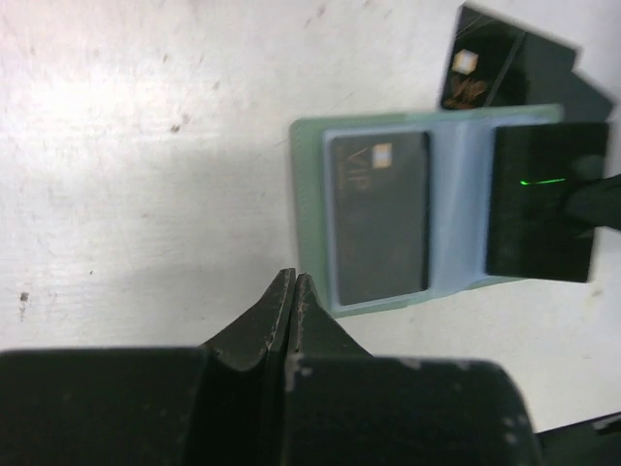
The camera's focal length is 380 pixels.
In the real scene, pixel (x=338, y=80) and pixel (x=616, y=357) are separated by 30 cm, point to point.
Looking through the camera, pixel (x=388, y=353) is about 22 cm away.
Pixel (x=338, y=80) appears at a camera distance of 18 cm.
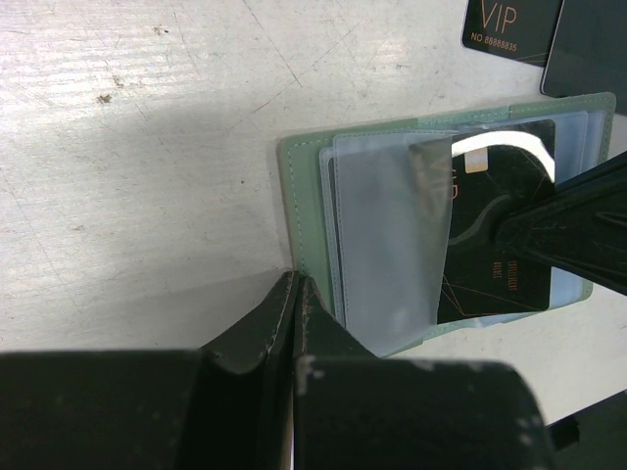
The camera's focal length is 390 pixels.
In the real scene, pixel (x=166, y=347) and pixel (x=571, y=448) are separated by 29 cm, point to point.
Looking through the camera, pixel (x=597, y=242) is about 14 cm away.
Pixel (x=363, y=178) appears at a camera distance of 14 cm.
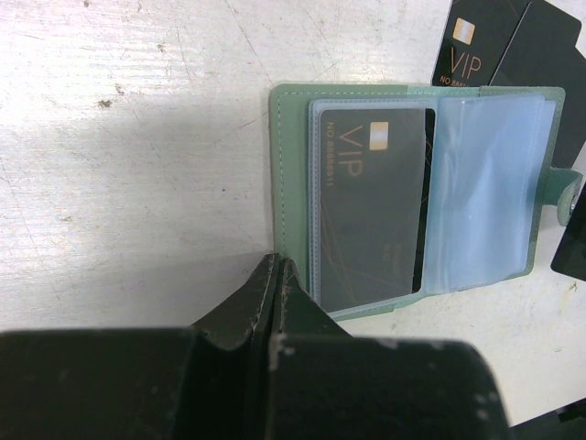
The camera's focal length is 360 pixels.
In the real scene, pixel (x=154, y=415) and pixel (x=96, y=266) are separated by 11 cm, point to point.
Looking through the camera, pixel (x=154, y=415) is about 3 cm away.
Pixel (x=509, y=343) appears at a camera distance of 23 cm.
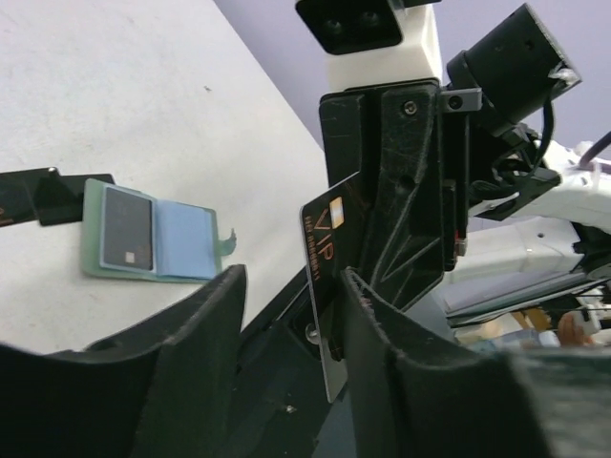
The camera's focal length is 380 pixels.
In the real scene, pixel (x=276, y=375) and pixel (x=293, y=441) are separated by 7 cm, point to point.
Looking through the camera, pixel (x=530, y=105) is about 22 cm away.
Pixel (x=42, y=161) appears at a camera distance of 38 cm.
